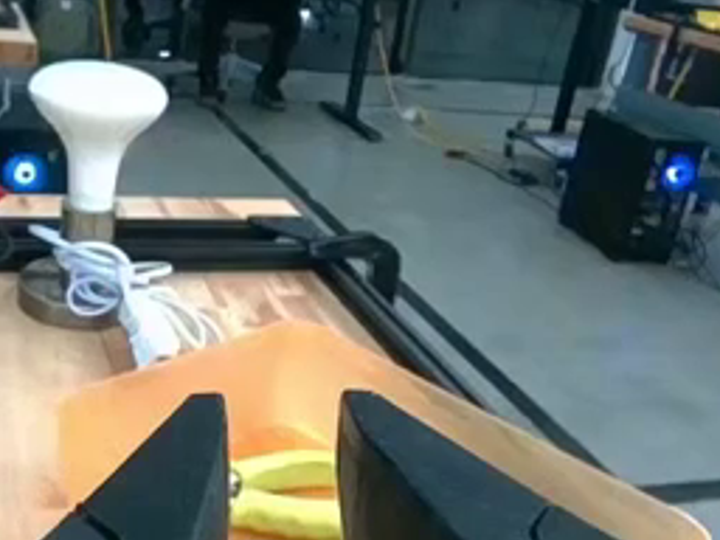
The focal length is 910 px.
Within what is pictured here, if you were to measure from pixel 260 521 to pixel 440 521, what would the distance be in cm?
39.1

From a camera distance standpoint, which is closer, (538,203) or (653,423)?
(653,423)

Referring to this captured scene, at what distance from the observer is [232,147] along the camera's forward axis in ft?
13.054

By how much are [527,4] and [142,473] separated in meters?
5.371

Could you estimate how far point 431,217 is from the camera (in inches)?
142.80

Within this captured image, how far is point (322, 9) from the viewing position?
4.842 m

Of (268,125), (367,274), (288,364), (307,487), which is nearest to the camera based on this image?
(307,487)

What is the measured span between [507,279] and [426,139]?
5.691 ft

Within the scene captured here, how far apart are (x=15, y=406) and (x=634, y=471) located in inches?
74.33

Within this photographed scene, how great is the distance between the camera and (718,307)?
325.1 centimetres

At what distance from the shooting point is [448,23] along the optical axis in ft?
16.820

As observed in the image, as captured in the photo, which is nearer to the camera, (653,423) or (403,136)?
(653,423)

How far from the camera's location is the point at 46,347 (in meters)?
0.596

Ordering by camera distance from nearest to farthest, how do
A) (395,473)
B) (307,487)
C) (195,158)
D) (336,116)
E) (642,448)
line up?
(395,473), (307,487), (642,448), (195,158), (336,116)

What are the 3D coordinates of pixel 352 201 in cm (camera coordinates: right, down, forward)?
(-4.0, -27.1, 365.6)

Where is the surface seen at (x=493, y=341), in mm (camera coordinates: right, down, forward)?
(366, 203, 2691)

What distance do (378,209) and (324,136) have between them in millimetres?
999

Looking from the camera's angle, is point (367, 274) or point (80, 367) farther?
point (367, 274)

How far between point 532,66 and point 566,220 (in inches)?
71.60

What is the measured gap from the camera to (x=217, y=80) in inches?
180.67

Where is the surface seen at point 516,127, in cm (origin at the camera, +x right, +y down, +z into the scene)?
(74.7, -70.1, 471.5)

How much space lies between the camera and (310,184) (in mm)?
3763

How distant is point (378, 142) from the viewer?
14.927 ft
